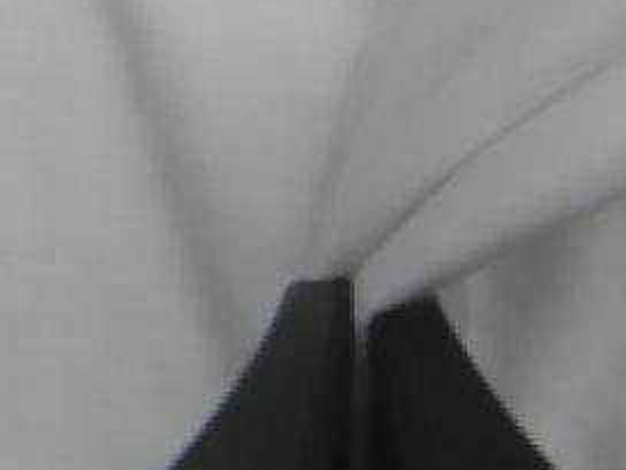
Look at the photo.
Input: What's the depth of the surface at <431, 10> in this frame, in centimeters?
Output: 14.9 centimeters.
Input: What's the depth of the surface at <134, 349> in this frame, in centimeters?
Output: 18.7 centimeters.
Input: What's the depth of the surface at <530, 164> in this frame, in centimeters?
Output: 13.6 centimeters.
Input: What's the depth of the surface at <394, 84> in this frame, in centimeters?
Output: 15.3 centimeters.
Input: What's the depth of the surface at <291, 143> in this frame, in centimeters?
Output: 16.8 centimeters.
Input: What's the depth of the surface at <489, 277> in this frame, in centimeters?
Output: 16.3 centimeters.
